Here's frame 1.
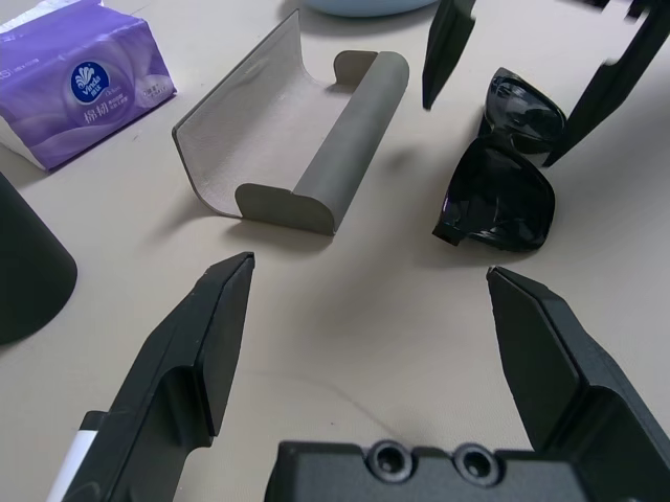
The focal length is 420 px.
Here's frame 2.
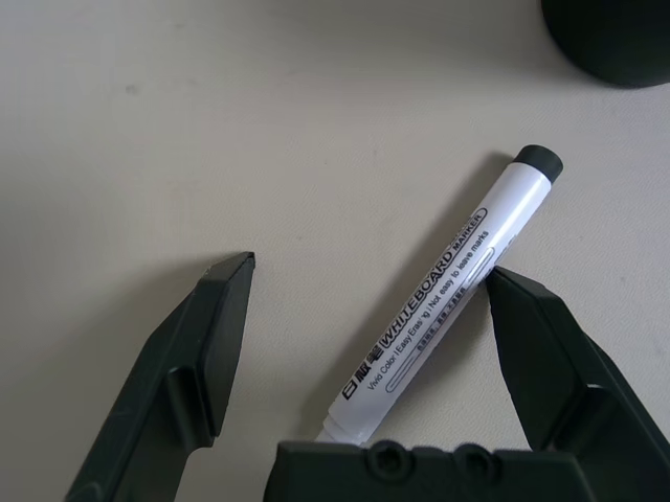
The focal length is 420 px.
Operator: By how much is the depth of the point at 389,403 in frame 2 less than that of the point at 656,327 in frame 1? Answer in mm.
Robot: 52 mm
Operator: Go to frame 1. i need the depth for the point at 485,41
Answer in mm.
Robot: 342 mm
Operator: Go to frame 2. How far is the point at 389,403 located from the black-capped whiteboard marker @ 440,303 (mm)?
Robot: 31 mm
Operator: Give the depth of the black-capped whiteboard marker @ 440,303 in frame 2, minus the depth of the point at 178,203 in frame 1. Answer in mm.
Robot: -139 mm
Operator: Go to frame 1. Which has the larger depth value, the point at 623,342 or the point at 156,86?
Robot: the point at 156,86
